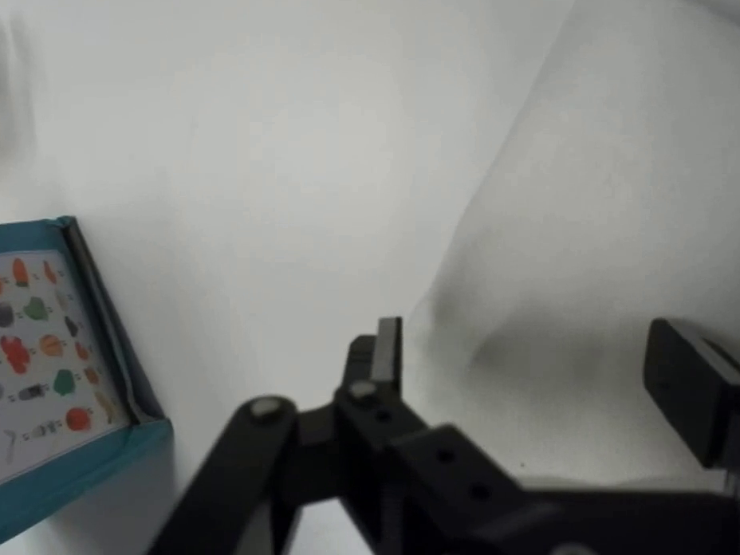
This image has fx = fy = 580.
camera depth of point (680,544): 8.2 centimeters
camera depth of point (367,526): 11.7 centimeters
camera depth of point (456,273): 20.4 centimeters
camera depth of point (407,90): 22.3 centimeters
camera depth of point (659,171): 15.9 centimeters
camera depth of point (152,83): 30.7 centimeters
